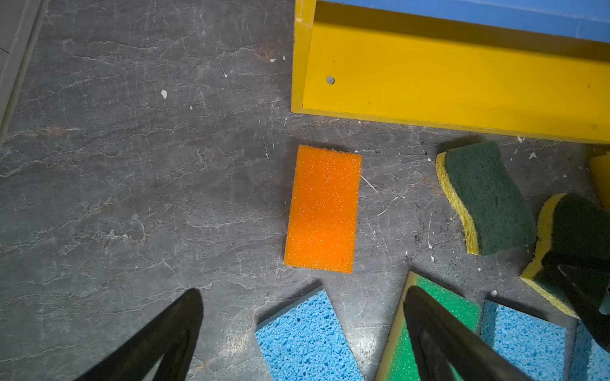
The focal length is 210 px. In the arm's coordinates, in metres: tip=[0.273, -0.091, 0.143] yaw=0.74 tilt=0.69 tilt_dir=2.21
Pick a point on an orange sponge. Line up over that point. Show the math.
Orange sponge: at (322, 210)
Going straight down, the gripper lands at: (294, 265)
Gap right in the picture ≈ 0.027 m
Gap up in the picture ≈ 0.050 m
Picture right, in the arm's axes = (cos(yaw), sin(yaw)) = (cos(0.74), sin(0.74)) = (0.738, 0.674)
Picture up, in the arm's axes = (-sin(yaw), cos(yaw)) = (-0.674, 0.738)
Move = gap right * picture right + gap up * picture up = 0.027 * (0.738, 0.674) + 0.050 * (-0.674, 0.738) = (-0.014, 0.055) m
Target = tip + move = (0.273, -0.091) + (-0.014, 0.055) = (0.259, -0.036) m
Length of the move = sqrt((-0.014)^2 + 0.055^2) = 0.057 m
Already lined up (within 0.02 m)? 0.057 >= 0.02, so no
